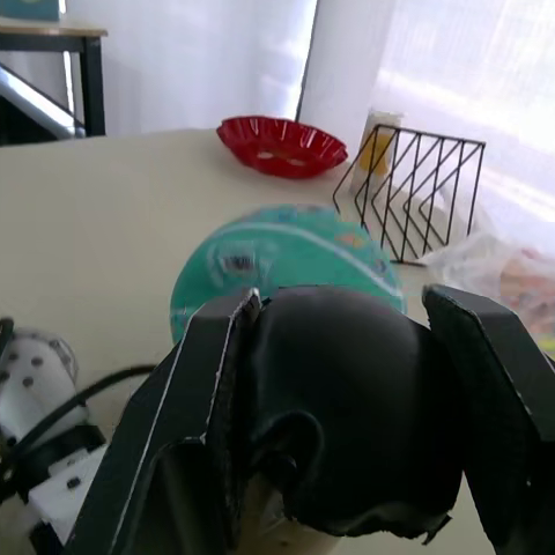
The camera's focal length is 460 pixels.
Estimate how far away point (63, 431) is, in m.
0.246
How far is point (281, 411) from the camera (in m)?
0.066
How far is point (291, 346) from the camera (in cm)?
7.2
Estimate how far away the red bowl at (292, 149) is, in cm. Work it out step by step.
Actual size ~ 22.8 cm
Endpoints: (219, 135), (344, 160)
Size in the image = sqrt((344 - 219)**2 + (160 - 135)**2) = 127 px
Depth = focal length * actual size / size in the image = 460 * 22.8 / 127 = 82.6 cm
